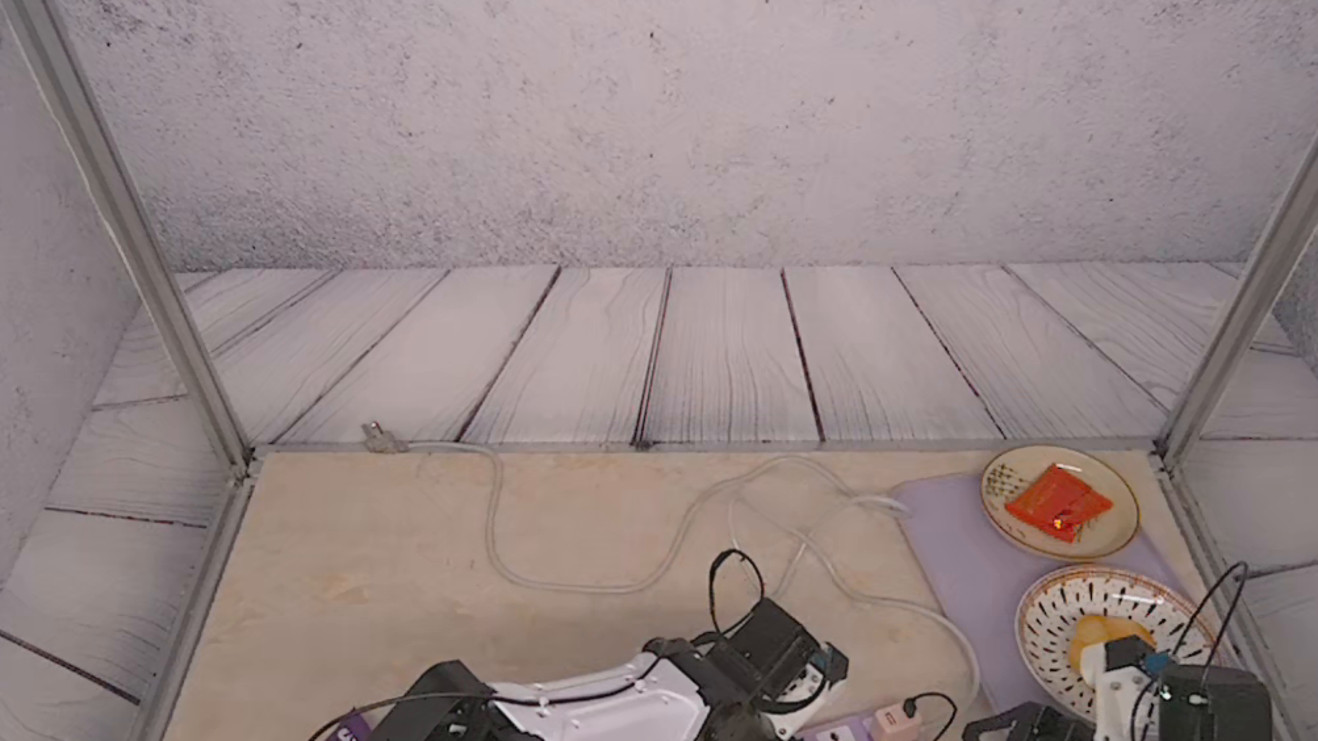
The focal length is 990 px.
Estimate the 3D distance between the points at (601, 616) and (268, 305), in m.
0.513
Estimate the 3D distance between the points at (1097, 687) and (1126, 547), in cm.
40.4
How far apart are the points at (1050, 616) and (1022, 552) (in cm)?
8.7
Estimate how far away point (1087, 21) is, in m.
0.887
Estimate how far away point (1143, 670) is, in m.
0.738
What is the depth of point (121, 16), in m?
0.879
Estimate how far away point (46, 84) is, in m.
0.892
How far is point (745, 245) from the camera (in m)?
1.053
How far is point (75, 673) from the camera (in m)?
0.931
